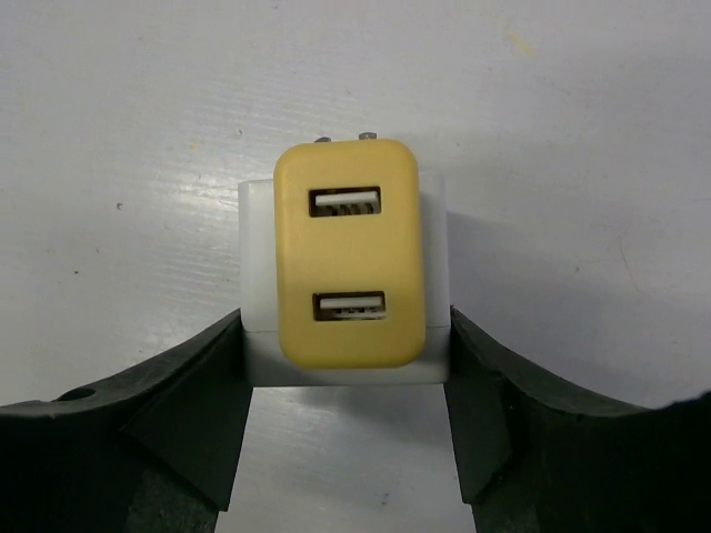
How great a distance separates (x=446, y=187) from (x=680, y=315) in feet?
0.33

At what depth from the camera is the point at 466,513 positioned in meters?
0.17

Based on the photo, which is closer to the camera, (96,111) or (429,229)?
(429,229)

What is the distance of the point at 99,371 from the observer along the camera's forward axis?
194 mm

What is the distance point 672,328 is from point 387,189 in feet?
0.44

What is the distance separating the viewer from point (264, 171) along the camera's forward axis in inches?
7.26

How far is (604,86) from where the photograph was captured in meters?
0.17

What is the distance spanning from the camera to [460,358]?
113 millimetres

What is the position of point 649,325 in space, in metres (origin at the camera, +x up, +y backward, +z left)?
(-0.023, -0.164, -0.108)

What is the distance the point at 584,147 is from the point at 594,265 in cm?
4.6

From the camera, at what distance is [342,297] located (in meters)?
0.10

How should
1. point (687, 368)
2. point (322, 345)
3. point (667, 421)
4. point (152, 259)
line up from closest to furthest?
point (667, 421) → point (322, 345) → point (687, 368) → point (152, 259)

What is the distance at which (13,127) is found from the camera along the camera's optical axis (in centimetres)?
20.1

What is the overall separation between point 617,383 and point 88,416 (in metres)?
0.17

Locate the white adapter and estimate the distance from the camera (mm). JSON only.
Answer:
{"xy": [256, 255], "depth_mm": 122}

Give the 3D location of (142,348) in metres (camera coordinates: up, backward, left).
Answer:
(-0.037, -0.191, 0.098)

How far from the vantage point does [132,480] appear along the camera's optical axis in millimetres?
70

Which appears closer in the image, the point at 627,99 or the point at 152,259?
the point at 627,99

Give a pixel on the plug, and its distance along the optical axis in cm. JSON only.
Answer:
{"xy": [348, 261], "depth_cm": 10.1}
